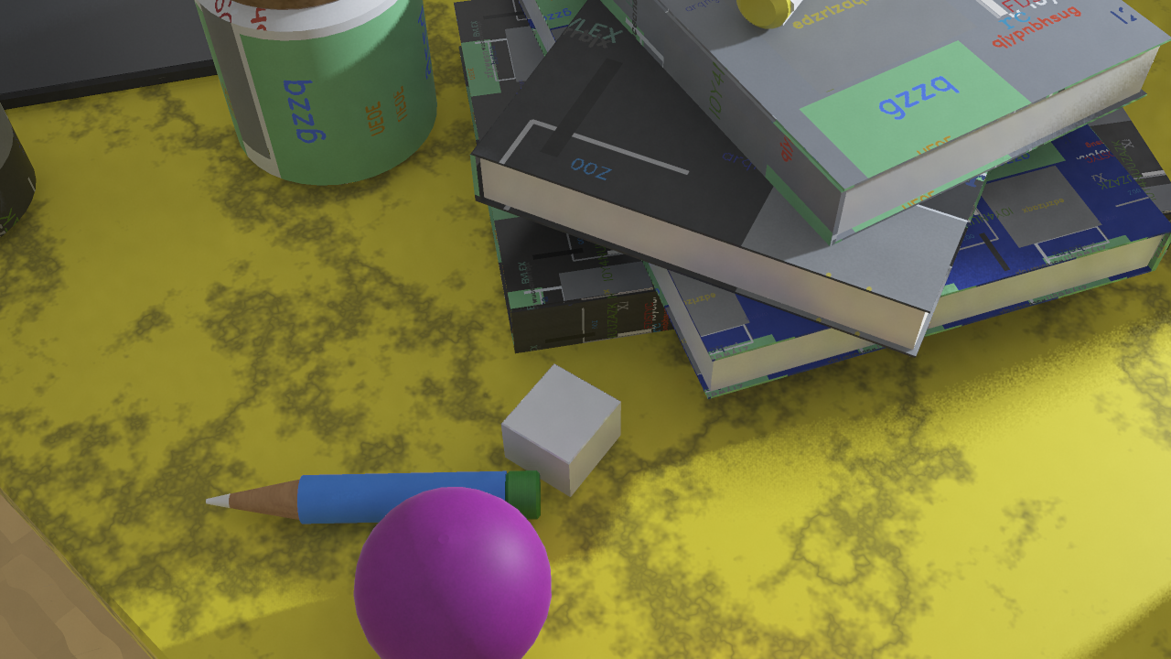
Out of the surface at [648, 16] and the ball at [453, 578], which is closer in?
The ball at [453, 578]
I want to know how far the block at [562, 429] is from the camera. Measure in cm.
40.5 cm
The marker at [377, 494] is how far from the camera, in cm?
39.8 cm
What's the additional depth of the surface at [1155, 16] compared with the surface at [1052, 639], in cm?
17.7 cm
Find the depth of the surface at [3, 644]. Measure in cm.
102.9 cm
